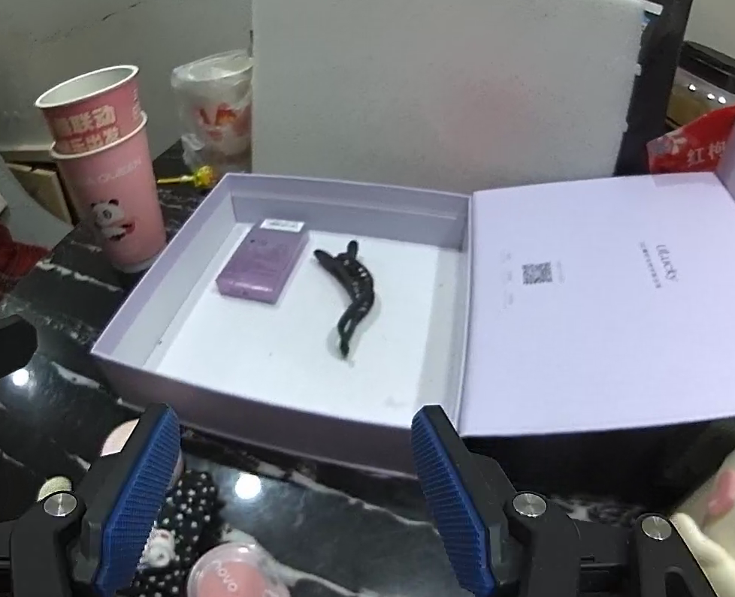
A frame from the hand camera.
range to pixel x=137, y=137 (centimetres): 31.1
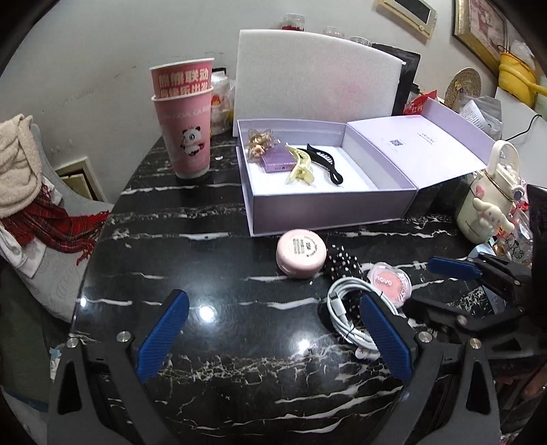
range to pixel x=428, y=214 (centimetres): 29.1
